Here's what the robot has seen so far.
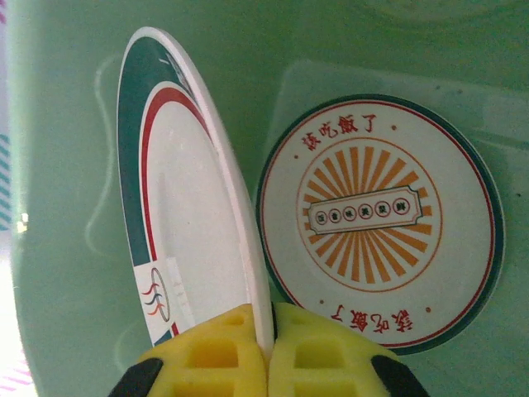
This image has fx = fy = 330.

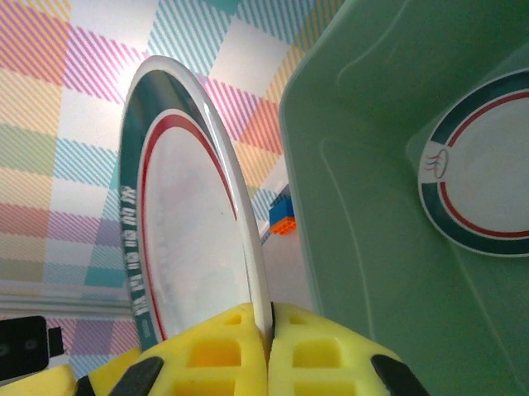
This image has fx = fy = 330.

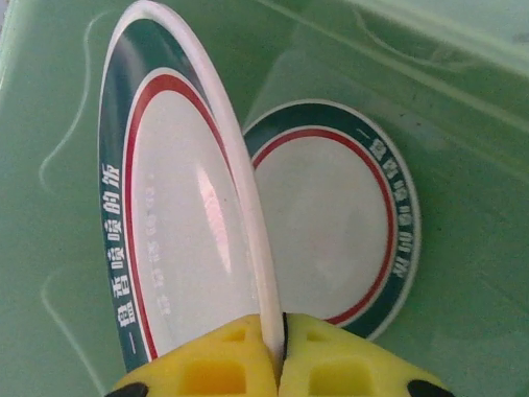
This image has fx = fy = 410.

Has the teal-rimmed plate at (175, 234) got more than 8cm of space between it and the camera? yes
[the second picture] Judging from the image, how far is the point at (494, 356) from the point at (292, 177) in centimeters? 24.7cm
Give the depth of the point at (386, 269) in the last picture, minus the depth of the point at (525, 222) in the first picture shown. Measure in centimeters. 7.6cm
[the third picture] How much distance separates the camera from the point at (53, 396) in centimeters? 22.4cm
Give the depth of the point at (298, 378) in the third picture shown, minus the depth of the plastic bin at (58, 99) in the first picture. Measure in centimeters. -11.8cm
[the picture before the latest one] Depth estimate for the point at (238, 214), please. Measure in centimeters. 7.9cm
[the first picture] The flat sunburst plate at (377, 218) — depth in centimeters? 22.2cm
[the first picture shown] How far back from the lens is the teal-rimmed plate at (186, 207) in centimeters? 15.9cm
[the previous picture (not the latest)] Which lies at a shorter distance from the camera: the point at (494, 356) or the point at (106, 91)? the point at (494, 356)
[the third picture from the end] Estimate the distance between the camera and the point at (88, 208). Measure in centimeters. 22.0cm
